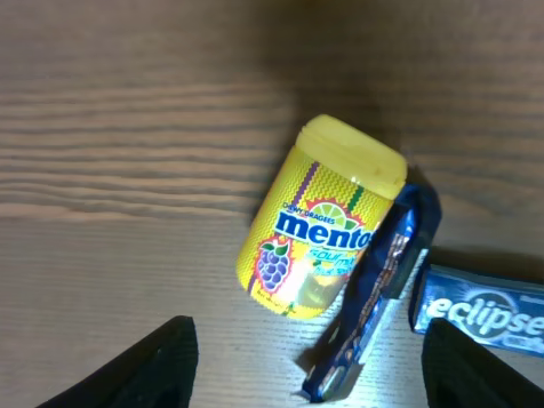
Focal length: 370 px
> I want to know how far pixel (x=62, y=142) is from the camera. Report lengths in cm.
about 25.0 cm
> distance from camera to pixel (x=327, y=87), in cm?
about 21.0 cm
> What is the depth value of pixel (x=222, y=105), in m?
about 0.225 m
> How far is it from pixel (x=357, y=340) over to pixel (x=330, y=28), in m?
about 0.173 m
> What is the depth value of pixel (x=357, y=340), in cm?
about 19.8 cm
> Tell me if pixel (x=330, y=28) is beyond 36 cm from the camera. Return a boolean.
false
